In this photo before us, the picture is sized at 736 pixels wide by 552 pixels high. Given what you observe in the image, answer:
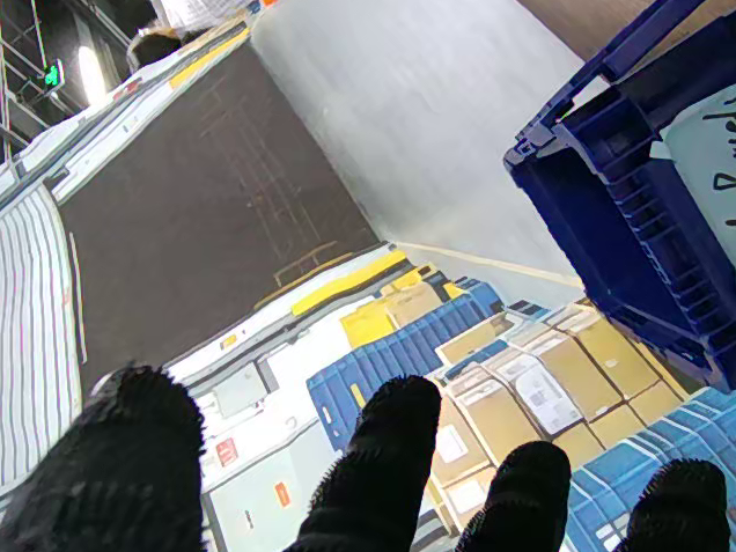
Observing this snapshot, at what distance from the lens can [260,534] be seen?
1.983 feet

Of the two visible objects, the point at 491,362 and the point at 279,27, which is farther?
the point at 279,27

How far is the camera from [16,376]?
0.867 meters

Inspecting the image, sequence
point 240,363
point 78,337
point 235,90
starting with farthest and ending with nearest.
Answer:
point 235,90 → point 78,337 → point 240,363

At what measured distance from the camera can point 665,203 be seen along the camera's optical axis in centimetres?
33.1

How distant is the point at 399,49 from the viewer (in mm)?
891

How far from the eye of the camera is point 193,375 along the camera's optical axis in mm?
747

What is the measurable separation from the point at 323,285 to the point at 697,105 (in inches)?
19.42

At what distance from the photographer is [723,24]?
34.5 cm

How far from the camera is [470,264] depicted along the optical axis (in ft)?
2.282

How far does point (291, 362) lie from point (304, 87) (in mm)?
446

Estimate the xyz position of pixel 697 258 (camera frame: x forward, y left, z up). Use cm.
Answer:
(33.1, -18.4, 1.0)

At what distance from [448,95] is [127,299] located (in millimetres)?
490

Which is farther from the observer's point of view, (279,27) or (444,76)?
(279,27)

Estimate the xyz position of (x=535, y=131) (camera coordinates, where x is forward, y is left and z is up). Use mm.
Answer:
(417, -113, 97)

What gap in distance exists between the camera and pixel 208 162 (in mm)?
960

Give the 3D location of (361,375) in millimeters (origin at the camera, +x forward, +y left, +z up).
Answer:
(655, 4, -102)

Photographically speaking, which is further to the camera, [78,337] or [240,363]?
[78,337]

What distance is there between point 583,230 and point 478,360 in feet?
0.537

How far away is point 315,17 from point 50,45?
4.754 meters

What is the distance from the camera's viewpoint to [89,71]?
193.20 inches

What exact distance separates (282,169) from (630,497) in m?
0.612

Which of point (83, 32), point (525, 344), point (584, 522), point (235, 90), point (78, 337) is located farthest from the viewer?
point (83, 32)
